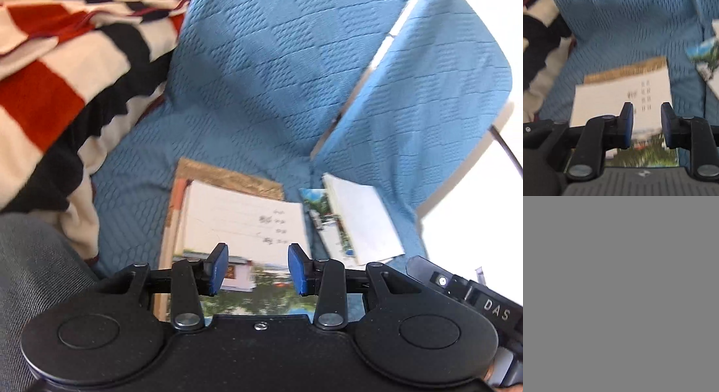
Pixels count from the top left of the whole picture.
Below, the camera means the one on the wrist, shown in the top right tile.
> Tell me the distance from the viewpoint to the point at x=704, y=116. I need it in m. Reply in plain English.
From the viewpoint of this photo, the point at x=704, y=116 is 0.327 metres away.
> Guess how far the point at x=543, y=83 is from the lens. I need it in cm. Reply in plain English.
Looking through the camera, the point at x=543, y=83 is about 52.8 centimetres away.
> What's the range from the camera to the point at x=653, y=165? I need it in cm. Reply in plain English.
The point at x=653, y=165 has a depth from the camera of 27.1 centimetres.
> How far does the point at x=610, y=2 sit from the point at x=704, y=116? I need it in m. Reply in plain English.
A straight line from the point at x=704, y=116 to the point at x=610, y=2 would be 0.353 metres long.
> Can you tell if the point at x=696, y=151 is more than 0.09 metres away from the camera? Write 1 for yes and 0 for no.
0
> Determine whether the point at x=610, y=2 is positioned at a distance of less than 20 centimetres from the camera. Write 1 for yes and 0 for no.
0
